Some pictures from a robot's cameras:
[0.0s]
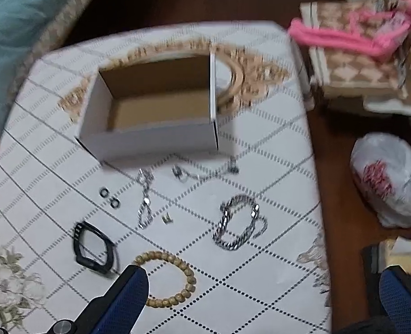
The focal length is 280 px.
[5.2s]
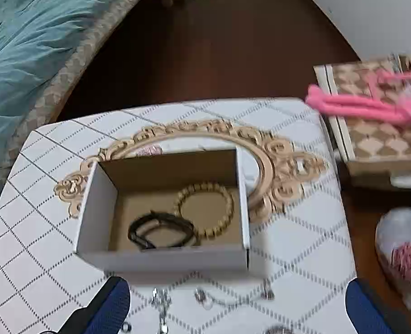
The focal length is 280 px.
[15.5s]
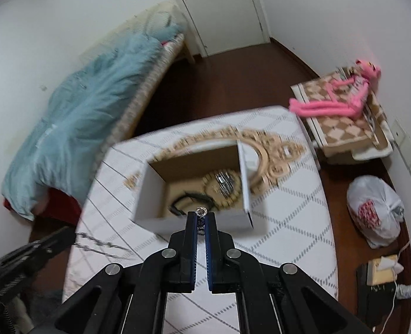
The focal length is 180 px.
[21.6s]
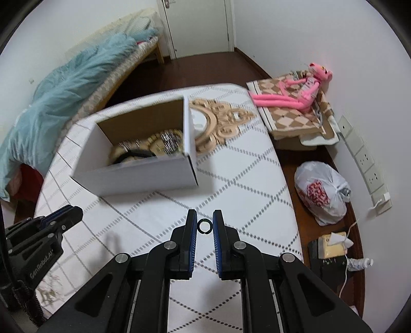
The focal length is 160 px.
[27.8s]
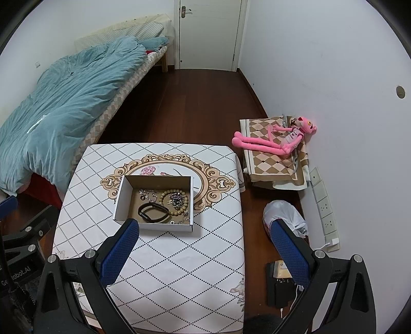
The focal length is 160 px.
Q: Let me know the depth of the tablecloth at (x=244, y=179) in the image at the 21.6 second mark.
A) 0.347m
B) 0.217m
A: B
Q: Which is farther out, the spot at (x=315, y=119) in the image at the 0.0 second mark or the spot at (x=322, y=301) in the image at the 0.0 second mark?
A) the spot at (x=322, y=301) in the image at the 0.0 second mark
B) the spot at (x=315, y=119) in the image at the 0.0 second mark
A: B
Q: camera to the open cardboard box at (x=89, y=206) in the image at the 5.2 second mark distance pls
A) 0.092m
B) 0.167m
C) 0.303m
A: C
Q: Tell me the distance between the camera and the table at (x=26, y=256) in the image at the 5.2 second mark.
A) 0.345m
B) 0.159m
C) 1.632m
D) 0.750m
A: A
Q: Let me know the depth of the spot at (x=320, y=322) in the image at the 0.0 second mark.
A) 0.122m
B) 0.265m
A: B
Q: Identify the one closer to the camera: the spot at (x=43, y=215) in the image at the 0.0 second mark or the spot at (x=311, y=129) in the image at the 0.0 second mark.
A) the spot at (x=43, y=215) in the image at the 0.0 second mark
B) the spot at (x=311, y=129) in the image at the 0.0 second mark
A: A
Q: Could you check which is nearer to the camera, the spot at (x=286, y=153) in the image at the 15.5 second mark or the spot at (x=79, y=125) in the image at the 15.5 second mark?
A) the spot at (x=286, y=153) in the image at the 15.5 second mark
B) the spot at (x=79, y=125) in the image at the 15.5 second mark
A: A
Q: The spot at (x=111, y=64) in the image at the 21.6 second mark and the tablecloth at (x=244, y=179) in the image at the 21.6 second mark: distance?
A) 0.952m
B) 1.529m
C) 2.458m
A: A
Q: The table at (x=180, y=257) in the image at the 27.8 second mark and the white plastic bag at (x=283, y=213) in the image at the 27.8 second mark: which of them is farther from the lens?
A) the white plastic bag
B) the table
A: A
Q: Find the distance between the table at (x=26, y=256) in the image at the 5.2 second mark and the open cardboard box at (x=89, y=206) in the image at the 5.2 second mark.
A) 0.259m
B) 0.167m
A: B
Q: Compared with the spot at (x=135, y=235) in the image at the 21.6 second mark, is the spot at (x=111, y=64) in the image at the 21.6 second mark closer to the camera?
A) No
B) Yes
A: A
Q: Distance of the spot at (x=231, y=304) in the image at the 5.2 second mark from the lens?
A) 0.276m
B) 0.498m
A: A
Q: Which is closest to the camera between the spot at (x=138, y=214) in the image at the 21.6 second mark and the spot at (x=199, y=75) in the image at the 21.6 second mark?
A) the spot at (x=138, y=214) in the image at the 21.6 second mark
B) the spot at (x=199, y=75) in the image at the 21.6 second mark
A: A
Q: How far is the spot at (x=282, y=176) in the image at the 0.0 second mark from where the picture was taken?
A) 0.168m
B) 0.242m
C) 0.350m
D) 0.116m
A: C
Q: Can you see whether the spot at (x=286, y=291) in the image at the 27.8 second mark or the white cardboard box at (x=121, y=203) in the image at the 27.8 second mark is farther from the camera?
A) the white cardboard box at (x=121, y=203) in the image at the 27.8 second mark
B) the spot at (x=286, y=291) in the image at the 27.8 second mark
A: B
